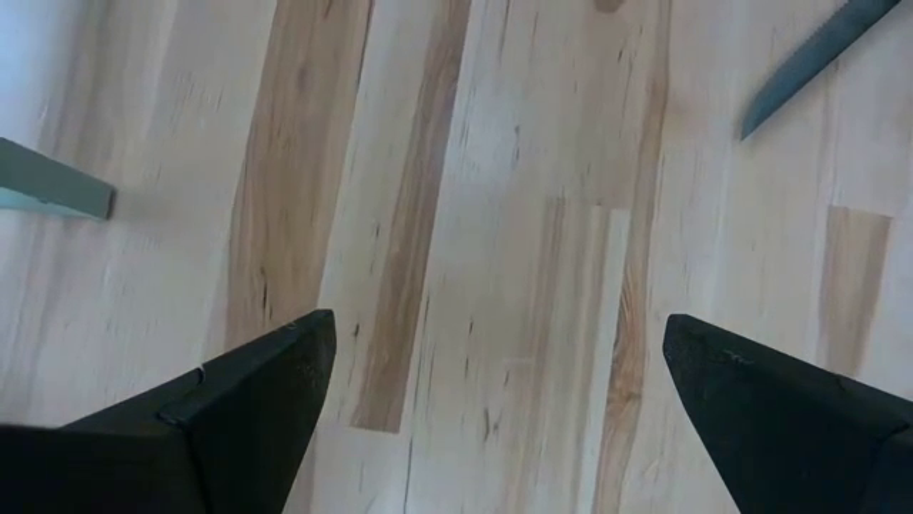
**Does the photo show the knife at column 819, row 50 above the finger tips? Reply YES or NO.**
YES.

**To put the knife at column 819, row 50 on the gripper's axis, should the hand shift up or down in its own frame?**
Move the gripper up.

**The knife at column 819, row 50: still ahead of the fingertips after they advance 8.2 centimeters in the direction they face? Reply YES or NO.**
YES

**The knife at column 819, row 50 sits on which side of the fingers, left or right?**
Going by the photo, right.

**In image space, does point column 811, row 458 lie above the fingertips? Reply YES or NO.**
NO.

